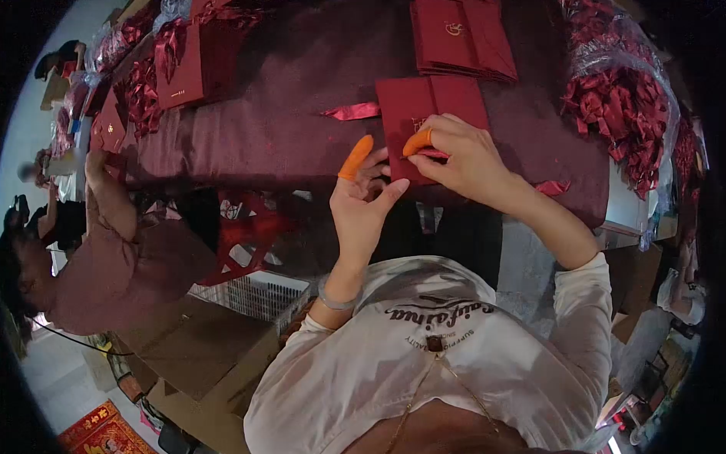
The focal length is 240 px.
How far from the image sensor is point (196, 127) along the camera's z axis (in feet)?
1.076

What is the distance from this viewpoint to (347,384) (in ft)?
0.625

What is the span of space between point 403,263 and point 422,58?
1.296 feet

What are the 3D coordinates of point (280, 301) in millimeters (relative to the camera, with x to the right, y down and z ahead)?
(-453, 406, 1192)

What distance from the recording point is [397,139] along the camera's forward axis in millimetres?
264

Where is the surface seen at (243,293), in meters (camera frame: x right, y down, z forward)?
(-0.711, 0.395, 1.235)

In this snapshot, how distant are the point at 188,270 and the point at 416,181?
77.0 cm

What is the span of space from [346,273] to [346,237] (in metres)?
0.050

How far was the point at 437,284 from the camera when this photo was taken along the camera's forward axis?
1.287ft

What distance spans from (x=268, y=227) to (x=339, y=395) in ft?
3.582

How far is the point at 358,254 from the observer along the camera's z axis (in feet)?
0.911

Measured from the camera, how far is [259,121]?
0.308 meters

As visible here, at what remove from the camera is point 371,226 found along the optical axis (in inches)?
10.52

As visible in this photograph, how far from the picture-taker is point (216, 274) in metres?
0.740

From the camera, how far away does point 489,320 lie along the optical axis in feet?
0.781

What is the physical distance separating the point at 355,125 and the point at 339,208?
11.7 cm

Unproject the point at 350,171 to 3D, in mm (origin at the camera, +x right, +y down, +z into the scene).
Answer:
(-14, -61, 257)

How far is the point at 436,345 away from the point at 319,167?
270mm
